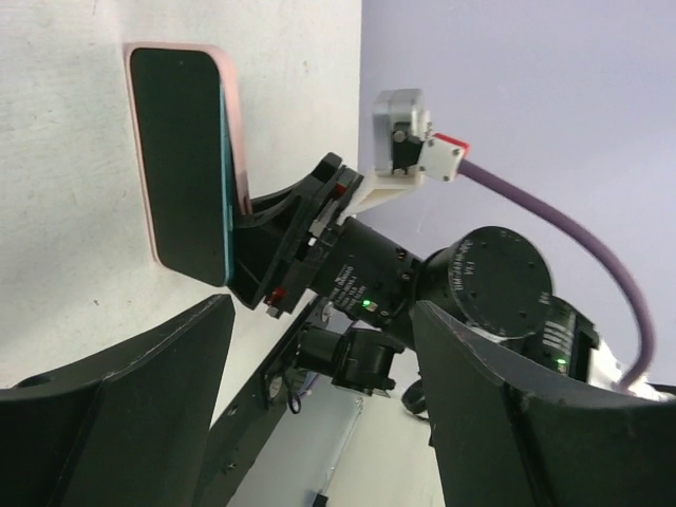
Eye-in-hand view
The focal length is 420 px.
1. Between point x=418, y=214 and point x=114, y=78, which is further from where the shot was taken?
point x=418, y=214
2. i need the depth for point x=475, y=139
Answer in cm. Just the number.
65.9
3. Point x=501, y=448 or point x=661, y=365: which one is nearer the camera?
point x=501, y=448
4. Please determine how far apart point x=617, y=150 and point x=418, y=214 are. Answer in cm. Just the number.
31.5
